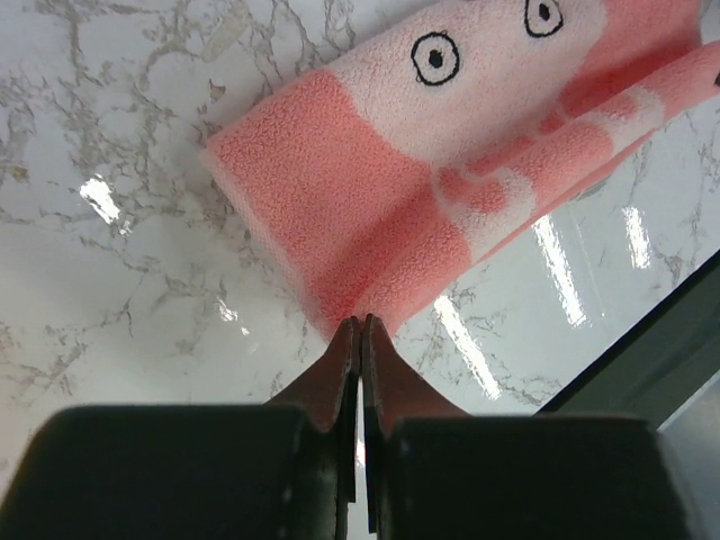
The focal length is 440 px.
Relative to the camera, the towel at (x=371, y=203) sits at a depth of 7.2 in.
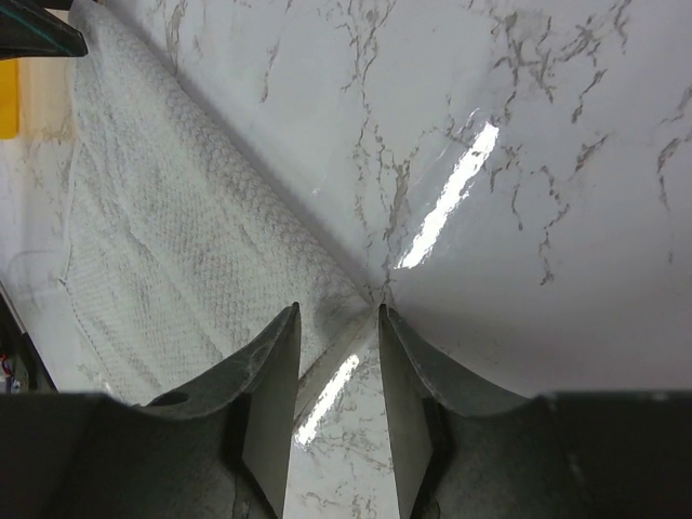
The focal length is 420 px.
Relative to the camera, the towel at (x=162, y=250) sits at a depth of 9.1 in.
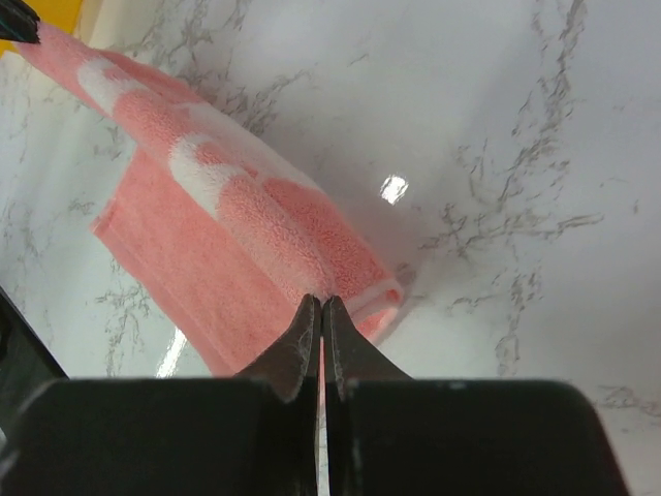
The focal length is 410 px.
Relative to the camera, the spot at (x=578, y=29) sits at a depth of 7.3 in.
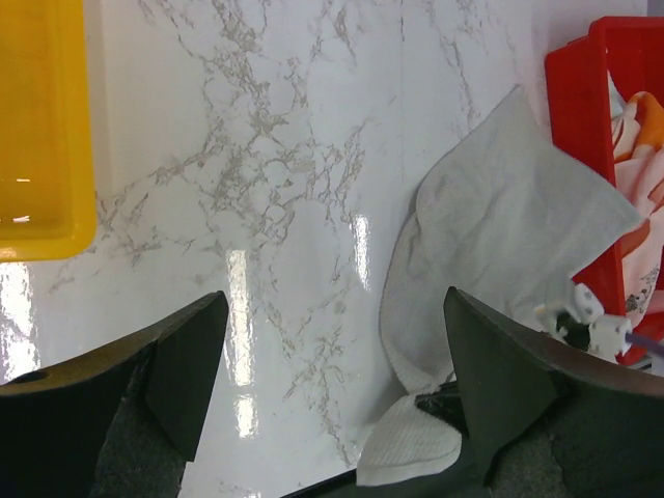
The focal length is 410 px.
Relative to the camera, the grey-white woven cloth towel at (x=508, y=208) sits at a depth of 19.4 in.
